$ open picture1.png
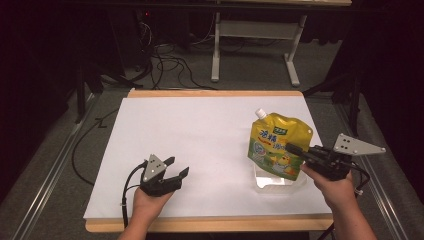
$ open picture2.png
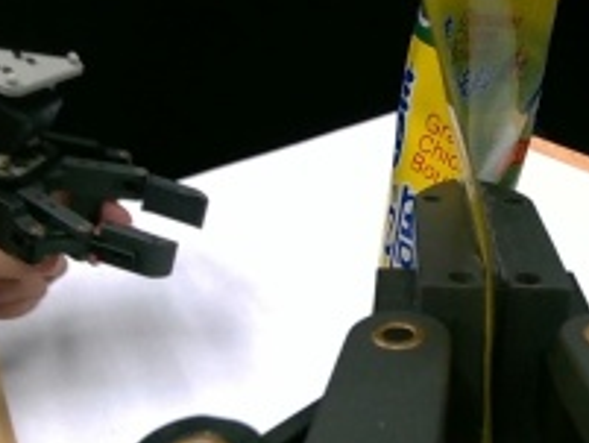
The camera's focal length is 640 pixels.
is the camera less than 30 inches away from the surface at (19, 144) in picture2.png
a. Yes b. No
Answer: a
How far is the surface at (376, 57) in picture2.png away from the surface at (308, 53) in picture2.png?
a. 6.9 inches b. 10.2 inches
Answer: a
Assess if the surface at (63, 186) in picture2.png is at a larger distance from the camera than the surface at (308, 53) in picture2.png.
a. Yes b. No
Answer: b
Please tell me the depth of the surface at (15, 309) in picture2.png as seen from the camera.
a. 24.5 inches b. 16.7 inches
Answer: b
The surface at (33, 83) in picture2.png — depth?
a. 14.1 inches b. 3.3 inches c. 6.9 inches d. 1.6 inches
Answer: a
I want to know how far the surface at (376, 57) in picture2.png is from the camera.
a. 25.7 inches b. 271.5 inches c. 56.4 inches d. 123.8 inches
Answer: c
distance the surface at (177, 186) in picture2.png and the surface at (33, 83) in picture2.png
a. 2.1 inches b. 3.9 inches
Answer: b
